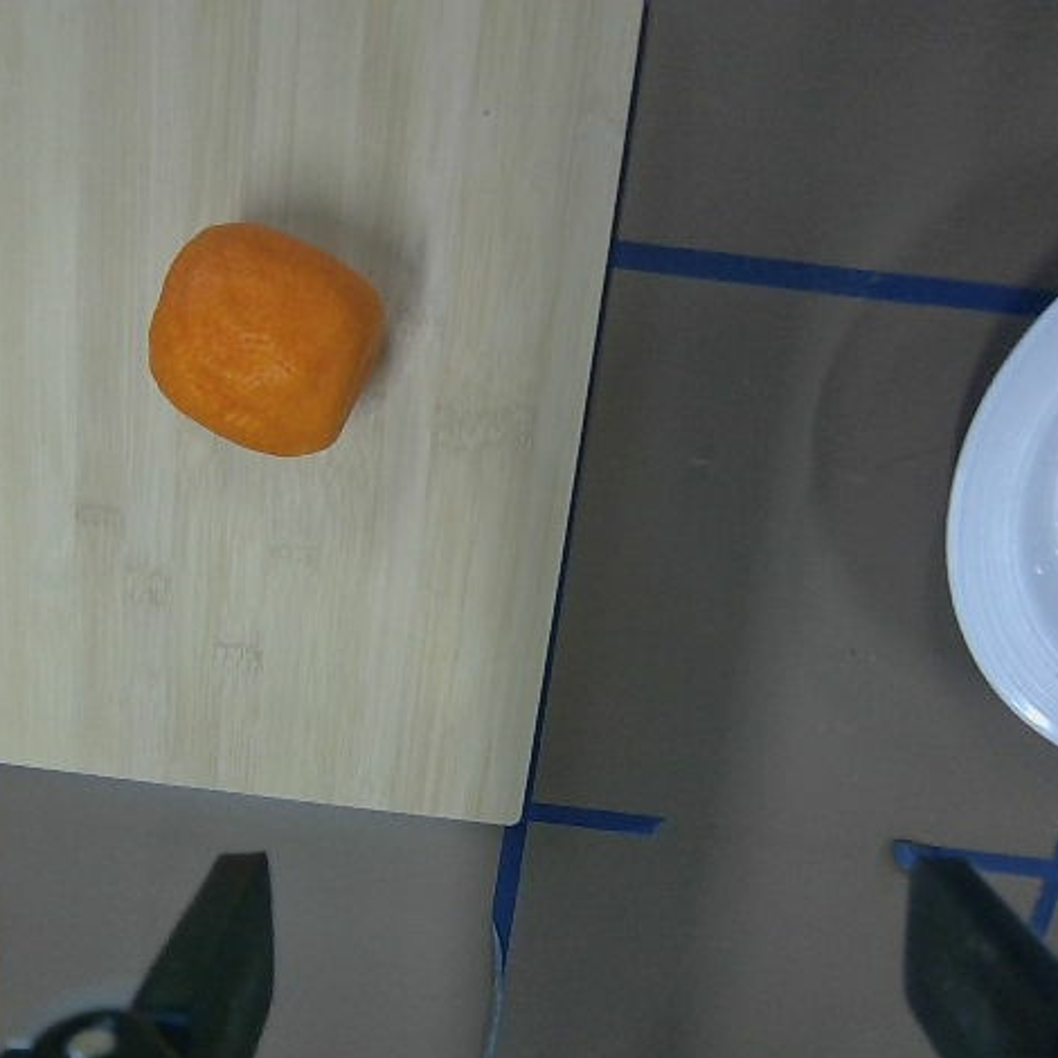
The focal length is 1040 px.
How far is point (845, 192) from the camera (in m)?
0.369
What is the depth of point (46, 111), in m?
0.360
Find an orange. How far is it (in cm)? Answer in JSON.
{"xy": [266, 332], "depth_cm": 31.7}
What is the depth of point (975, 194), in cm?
36.9
